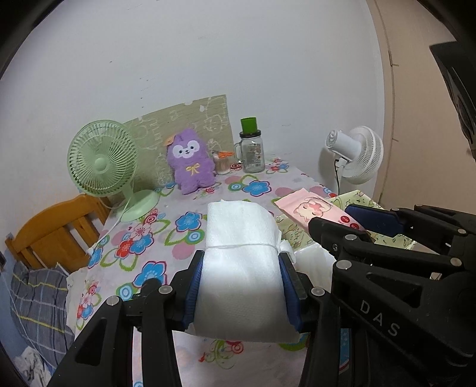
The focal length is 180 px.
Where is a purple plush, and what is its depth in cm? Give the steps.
Pixel: (189, 160)
Edges: (171, 167), (207, 154)
Size in pixels = sqrt((207 - 171)^2 + (167 - 154)^2) = 38 px
Actual size ≈ 12.5 cm
Distance from the camera = focal length * actual size / size in pixels = 180 * 12.5 / 38 = 59.2 cm
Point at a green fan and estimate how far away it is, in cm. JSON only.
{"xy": [103, 151], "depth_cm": 34.5}
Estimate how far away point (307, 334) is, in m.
0.196
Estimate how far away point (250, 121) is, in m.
0.530
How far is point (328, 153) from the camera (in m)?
0.858
